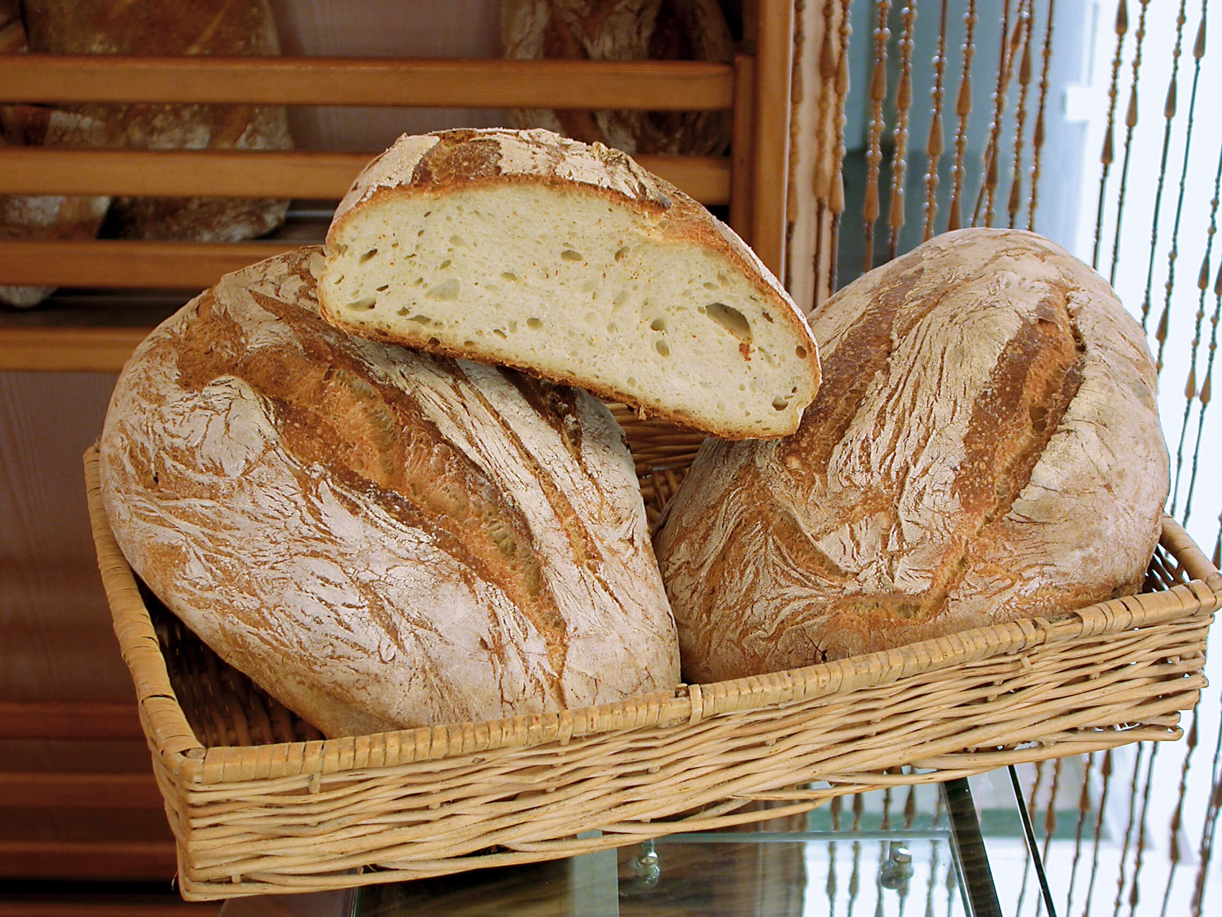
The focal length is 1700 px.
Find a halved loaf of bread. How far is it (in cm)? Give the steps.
Location: (568, 280)
Endpoints: (341, 203), (818, 365)
Apparent span = √((818 - 341)² + (365 - 203)²) = 504 px
Real span ≈ 22.5 cm
Depth = focal length · real span / apparent span = 1700 · 22.5 / 504 = 75.9 cm
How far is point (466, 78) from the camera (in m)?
0.994
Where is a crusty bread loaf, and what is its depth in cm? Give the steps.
Location: (379, 517)
Endpoints: (115, 390), (677, 659)
Apparent span = √((677 - 115)² + (659 - 390)²) = 623 px
Real span ≈ 28.6 cm
Depth = focal length · real span / apparent span = 1700 · 28.6 / 623 = 78.0 cm
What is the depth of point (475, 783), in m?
0.695
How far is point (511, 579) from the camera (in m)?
0.770
